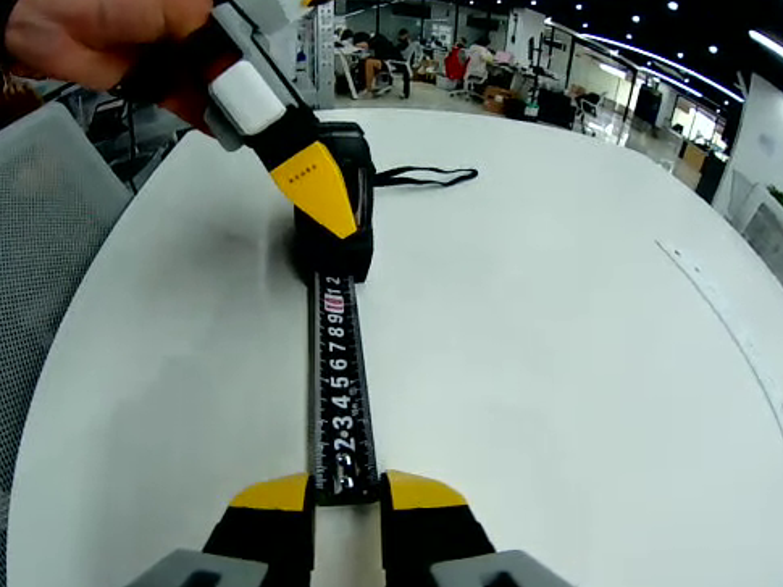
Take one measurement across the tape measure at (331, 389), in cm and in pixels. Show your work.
Physical span: about 2.2 cm
Edge pixels: (313, 392), (364, 386)
Span in the image = sqrt((364 - 313)^2 + (392 - 386)^2) = 51 px
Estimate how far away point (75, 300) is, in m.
0.202
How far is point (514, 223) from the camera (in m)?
0.274
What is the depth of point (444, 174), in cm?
33.5
